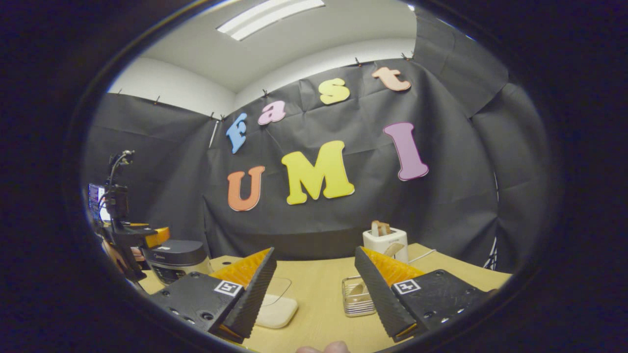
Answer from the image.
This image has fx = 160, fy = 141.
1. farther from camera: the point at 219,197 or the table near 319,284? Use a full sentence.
Measured from the camera, the farther of the point at 219,197 and the table near 319,284 is the point at 219,197.
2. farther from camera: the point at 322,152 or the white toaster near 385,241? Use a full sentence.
Measured from the camera, the farther of the point at 322,152 and the white toaster near 385,241 is the point at 322,152.
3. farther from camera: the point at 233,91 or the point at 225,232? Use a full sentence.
Measured from the camera, the farther of the point at 233,91 and the point at 225,232 is the point at 233,91.
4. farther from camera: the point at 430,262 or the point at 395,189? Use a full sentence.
Measured from the camera, the farther of the point at 430,262 and the point at 395,189 is the point at 395,189.
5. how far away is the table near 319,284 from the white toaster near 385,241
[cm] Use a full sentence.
The segment joining the white toaster near 385,241 and the table near 319,284 has a length of 27.6 cm.
